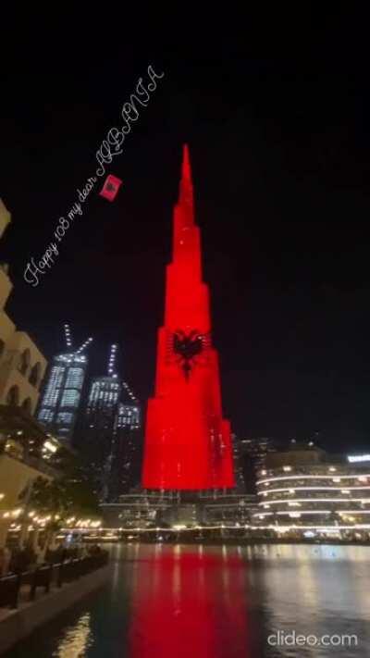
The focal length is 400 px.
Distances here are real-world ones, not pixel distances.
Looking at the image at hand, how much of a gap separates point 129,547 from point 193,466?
2457 centimetres

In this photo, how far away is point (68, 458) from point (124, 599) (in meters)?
23.2

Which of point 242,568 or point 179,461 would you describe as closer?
point 242,568

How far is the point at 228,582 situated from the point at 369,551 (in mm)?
53351

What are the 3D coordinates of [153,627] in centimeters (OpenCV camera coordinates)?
(-91, 851, 1149)

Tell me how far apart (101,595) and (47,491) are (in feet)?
48.1

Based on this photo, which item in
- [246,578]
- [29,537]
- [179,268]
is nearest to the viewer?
[246,578]

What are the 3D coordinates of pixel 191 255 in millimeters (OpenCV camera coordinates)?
(920, -11181, 61750)

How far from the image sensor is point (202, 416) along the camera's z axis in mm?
53844

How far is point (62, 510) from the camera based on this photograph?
124ft

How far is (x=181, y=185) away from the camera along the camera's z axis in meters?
68.8

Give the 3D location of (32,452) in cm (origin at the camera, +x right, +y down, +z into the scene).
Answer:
(-1230, 995, 3262)

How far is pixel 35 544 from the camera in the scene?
37.3 meters

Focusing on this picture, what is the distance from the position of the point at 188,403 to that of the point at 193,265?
67.7 feet

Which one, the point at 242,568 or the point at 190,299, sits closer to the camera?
the point at 242,568

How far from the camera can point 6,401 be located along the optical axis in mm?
29969

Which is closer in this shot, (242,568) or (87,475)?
(242,568)

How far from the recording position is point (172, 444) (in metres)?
52.3

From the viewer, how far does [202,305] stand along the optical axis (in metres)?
59.7

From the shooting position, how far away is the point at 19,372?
104 feet

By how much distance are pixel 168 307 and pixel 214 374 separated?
1184cm

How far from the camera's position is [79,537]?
79.2 m

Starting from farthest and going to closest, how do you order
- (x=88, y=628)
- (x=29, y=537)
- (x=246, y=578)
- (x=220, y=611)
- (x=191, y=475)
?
(x=191, y=475) → (x=29, y=537) → (x=246, y=578) → (x=220, y=611) → (x=88, y=628)
